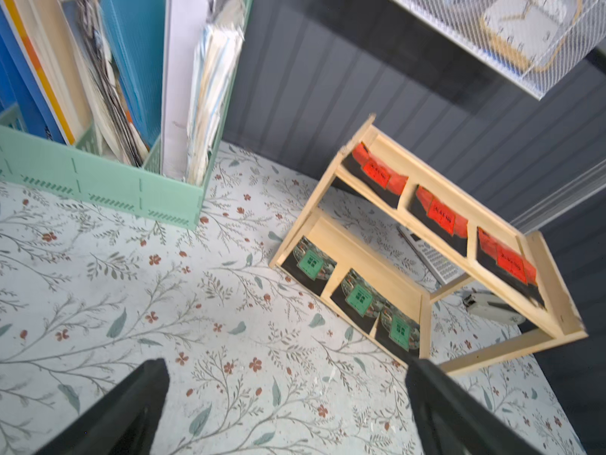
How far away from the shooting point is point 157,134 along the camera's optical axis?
389 millimetres

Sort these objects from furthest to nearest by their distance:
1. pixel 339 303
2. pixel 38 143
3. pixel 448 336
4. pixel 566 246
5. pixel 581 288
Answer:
pixel 566 246 → pixel 581 288 → pixel 448 336 → pixel 339 303 → pixel 38 143

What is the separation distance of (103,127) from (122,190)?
7.9cm

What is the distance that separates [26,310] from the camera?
0.850 feet

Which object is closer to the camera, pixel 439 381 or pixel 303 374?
pixel 439 381

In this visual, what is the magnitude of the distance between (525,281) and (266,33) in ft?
1.77

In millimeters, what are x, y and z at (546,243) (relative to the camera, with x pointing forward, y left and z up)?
(724, -639, -38)

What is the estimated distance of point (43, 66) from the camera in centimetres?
26.1

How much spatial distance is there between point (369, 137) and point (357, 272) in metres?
0.23

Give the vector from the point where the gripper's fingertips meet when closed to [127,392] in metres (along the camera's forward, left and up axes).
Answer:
(-0.024, 0.044, 0.005)

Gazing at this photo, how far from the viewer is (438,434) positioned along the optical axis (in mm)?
84

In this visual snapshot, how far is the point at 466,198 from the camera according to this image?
0.41m

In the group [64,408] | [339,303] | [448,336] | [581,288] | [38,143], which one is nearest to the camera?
[64,408]

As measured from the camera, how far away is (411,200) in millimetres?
330

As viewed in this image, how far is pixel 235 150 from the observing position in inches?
23.30

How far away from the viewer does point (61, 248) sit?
309 millimetres

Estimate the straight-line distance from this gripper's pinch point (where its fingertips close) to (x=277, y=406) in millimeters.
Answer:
279

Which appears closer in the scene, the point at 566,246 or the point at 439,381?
the point at 439,381

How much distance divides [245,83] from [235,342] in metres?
0.48

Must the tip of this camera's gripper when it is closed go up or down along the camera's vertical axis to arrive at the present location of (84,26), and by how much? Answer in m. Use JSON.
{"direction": "up", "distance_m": 0.240}

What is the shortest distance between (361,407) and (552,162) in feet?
2.30

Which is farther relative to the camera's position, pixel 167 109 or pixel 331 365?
pixel 331 365

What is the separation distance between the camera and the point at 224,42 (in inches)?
9.74

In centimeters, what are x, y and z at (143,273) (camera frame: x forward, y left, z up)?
(33.8, 22.2, -6.0)

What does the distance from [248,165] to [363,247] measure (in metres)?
0.31

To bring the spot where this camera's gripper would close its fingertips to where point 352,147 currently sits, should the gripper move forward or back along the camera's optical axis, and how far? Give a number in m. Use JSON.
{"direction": "forward", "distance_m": 0.214}

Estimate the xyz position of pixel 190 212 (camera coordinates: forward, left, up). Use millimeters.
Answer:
(383, 176, 22)
